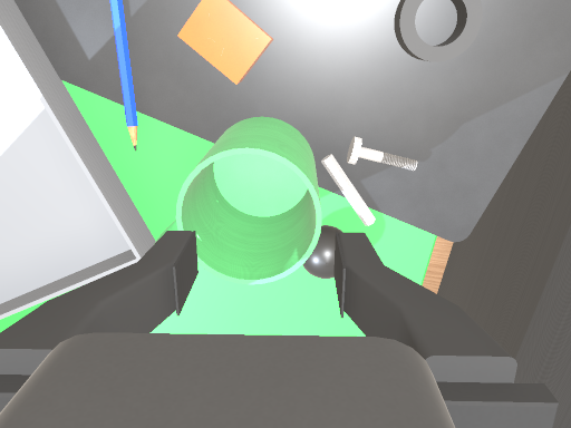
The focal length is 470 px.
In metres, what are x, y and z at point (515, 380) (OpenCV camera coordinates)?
(0.397, 0.288, 0.803)

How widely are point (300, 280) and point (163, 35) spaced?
0.209 meters

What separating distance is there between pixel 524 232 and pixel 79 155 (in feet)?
2.598

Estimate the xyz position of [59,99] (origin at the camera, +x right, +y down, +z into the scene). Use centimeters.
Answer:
(-15.3, -7.8, 31.6)

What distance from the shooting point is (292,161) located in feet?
0.793

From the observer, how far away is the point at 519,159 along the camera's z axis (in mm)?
914

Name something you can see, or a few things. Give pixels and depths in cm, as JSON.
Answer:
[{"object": "block", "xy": [225, 38], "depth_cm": 28.8}, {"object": "pencil", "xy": [125, 68], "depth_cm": 31.6}, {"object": "ball", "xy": [323, 254], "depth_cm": 32.8}, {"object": "bolt", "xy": [377, 156], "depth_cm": 32.7}, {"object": "mug", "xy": [252, 203], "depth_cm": 35.1}]

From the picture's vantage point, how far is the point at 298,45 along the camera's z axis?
31.5cm

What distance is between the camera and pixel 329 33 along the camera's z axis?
0.312 m

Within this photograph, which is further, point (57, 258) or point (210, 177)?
point (57, 258)

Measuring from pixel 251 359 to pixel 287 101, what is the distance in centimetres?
27.7

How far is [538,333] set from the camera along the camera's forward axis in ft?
2.501

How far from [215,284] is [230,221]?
0.259 ft

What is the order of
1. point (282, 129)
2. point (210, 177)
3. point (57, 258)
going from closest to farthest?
point (282, 129) < point (210, 177) < point (57, 258)

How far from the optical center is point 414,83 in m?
0.322

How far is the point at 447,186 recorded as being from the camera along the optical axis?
13.66 inches

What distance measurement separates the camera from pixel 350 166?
0.344 meters

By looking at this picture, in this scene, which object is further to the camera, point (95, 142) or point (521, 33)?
point (95, 142)
